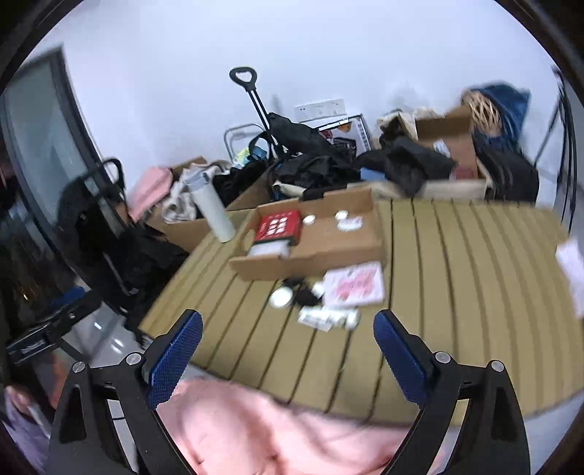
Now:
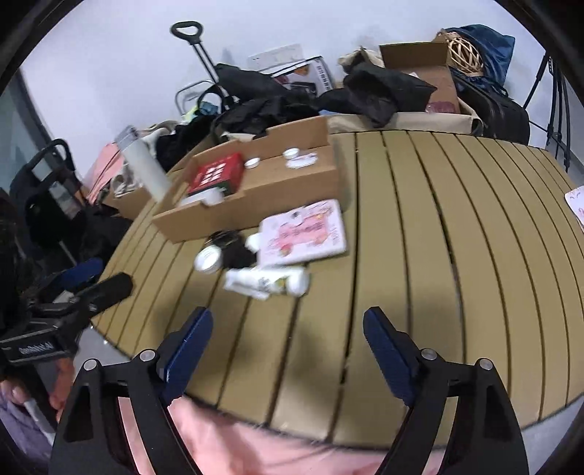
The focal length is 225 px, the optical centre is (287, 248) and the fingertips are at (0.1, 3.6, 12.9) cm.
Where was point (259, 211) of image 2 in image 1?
[323, 267]
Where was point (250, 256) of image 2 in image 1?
[316, 299]
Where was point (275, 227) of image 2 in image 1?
[335, 280]
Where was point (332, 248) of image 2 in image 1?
[375, 298]
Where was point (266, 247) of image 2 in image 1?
[329, 294]
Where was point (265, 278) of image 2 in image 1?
[331, 317]
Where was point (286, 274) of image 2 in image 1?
[345, 315]
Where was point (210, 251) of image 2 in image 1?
[283, 292]
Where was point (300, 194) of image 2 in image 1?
[353, 256]
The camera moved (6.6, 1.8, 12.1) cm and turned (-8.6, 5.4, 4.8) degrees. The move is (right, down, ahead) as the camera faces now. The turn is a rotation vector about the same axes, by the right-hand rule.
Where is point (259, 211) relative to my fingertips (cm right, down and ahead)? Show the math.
In image 1: (323, 267)
Lens distortion: small
With the camera's turn undone = (323, 267) rotated by (8.6, -5.4, -4.8) degrees = (302, 231)
Parallax in x = 302 - 259 = 43 px
Pixels from centre = 302 - 287 = 15 px
Depth = (focal length * move right - pixels from centre * move ahead) / parallax = (225 * 6.6 - 15 * 12.1) / 43 = (1485 - 181.5) / 43 = 1303.5 / 43 = 30.3 cm
Right of the camera = (x - centre x) * depth / focal length = (259 - 287) * 30.3 / 225 = -3.8 cm
Down from the camera = (y - centre y) * depth / focal length = (211 - 248) * 30.3 / 225 = -5.0 cm
From the fingertips = (right, down, depth) - fingertips = (-3.8, -5.0, 30.3) - (0.1, 3.6, 12.9) = (-3.9, -8.6, 17.4) cm
Between the fingers? no
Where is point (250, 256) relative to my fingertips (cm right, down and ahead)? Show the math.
In image 1: (316, 299)
Lens distortion: small
With the camera's turn undone = (316, 299) rotated by (8.6, -5.4, -4.8) degrees = (297, 263)
Parallax in x = 297 - 250 = 47 px
Pixels from centre = 297 - 287 = 10 px
Depth = (focal length * move right - pixels from centre * move ahead) / parallax = (225 * 6.6 - 10 * 12.1) / 47 = (1485 - 121) / 47 = 1364 / 47 = 29.0 cm
Right of the camera = (x - centre x) * depth / focal length = (250 - 287) * 29.0 / 225 = -4.8 cm
Down from the camera = (y - centre y) * depth / focal length = (256 - 248) * 29.0 / 225 = 1.0 cm
From the fingertips = (right, down, depth) - fingertips = (-4.8, 1.0, 29.0) - (0.1, 3.6, 12.9) = (-4.9, -2.6, 16.1) cm
Between the fingers? no
